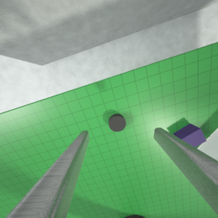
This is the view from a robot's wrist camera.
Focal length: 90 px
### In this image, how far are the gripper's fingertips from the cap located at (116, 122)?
55 mm

